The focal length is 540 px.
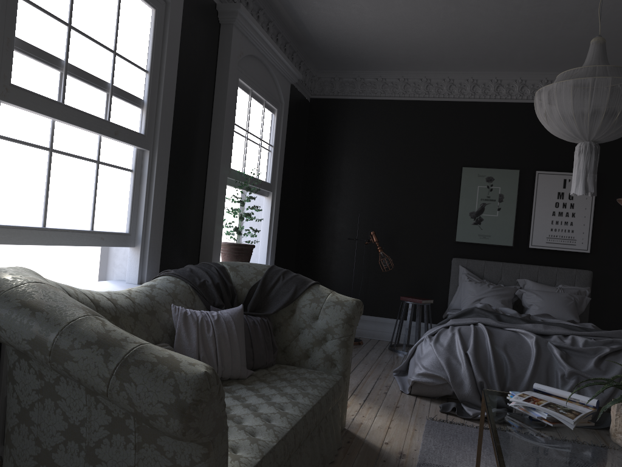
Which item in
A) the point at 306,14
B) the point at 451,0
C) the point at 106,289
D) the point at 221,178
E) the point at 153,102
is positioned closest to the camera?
the point at 106,289

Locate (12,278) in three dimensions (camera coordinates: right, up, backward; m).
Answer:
(-1.03, -0.12, -1.86)

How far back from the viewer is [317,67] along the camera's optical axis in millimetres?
7941

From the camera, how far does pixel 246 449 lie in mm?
2303

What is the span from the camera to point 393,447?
3.67m

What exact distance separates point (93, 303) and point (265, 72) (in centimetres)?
413

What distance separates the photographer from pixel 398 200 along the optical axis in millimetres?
7867

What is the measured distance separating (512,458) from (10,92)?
113 inches

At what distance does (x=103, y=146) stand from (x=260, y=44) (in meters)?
2.65

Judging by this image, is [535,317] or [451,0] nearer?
[451,0]

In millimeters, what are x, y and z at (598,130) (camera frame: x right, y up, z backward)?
(1974, 782, -3705)

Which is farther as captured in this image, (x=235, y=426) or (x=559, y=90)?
(x=559, y=90)

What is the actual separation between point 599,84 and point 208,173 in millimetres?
3295

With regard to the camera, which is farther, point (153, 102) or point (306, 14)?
point (306, 14)

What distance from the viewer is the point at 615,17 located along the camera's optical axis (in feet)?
18.1

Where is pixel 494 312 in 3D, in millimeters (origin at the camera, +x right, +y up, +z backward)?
(1912, -713, -5605)

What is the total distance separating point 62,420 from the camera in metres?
1.86

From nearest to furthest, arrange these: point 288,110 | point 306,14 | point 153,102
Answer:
point 153,102
point 306,14
point 288,110

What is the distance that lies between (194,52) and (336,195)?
381 centimetres

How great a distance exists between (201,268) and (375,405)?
193 cm

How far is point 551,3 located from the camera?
533cm

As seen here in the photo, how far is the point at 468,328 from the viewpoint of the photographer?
17.0 ft

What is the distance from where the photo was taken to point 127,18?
3.61 meters
